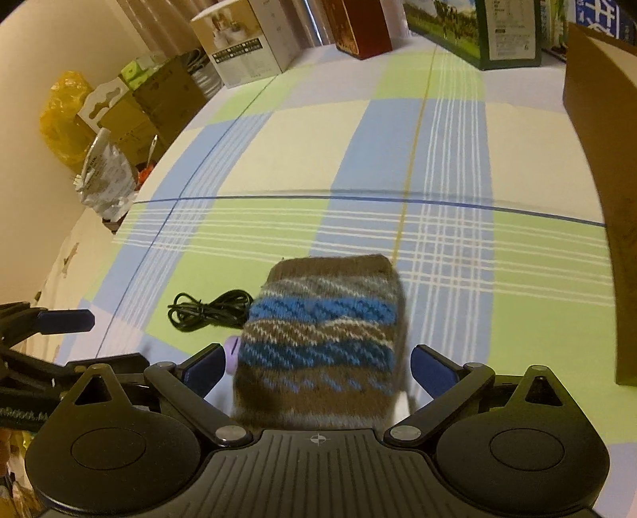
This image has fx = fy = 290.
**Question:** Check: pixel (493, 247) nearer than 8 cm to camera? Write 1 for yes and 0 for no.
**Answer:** 0

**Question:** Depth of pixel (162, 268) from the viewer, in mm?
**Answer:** ~300 mm

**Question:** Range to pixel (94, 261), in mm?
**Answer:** ~909 mm

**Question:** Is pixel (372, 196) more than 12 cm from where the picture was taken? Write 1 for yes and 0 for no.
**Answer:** 1

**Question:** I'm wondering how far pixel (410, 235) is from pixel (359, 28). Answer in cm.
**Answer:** ~39.0 cm

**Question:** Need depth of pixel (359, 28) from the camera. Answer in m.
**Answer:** ~0.352 m

